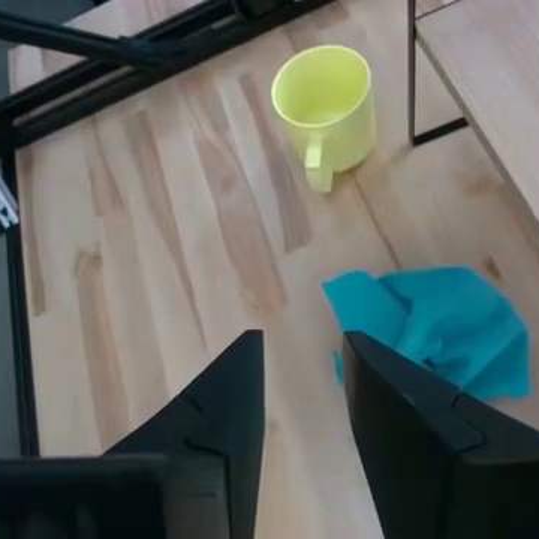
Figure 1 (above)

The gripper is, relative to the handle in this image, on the left.
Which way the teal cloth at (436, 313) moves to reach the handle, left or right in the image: left.
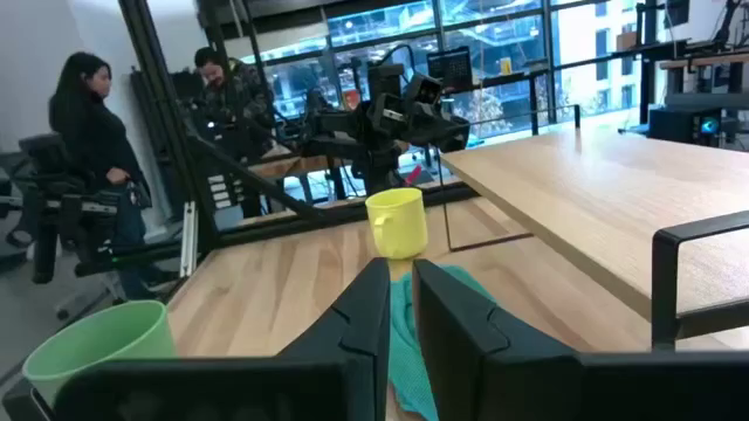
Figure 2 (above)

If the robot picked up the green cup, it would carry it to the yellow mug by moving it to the right in the frame.
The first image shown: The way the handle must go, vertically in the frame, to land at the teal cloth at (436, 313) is down.
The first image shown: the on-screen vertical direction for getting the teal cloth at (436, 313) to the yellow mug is up
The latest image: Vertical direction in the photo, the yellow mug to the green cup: down.
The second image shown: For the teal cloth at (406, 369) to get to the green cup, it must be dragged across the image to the left.
